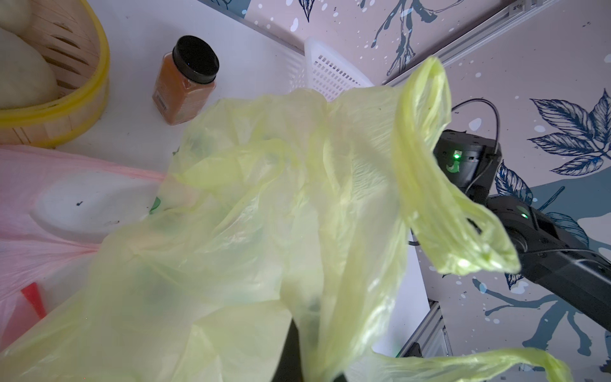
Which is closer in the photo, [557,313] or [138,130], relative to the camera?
[138,130]

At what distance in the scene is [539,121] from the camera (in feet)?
1.796

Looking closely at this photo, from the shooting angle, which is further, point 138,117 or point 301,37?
point 301,37

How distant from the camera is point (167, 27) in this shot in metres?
0.316

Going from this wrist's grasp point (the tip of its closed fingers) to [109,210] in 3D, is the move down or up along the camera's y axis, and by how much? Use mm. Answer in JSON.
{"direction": "up", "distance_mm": 27}

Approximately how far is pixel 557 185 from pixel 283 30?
2.498 ft

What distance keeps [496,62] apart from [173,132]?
82.9cm

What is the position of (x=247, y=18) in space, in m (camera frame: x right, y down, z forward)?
(-0.120, -0.336, 0.458)

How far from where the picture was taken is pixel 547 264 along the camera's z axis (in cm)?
23.0

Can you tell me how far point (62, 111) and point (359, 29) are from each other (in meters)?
0.621

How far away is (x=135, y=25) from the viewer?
287mm

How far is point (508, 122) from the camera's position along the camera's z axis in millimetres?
591

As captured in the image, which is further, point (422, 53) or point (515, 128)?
point (422, 53)

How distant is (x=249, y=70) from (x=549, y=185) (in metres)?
0.763

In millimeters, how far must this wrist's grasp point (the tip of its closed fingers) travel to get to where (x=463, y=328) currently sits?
866

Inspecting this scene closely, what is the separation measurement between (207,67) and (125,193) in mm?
159

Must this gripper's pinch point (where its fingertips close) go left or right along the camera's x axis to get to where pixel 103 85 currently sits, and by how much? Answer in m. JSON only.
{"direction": "left", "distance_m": 0.194}

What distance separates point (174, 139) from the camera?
286 millimetres

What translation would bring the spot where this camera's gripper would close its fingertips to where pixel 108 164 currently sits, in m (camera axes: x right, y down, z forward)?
(-0.213, -0.073, 0.138)

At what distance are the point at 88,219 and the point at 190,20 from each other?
0.312 m

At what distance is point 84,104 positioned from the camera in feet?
0.631

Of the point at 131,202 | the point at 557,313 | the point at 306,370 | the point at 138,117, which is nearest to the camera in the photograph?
the point at 306,370

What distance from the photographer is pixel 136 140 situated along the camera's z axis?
0.256 m

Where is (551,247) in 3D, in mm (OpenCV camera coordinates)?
(262, 60, 226)

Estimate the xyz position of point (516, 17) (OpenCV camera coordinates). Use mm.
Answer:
(555, -413, 559)

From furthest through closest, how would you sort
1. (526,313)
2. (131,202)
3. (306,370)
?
1. (526,313)
2. (131,202)
3. (306,370)

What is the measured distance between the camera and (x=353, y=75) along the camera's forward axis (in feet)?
1.544
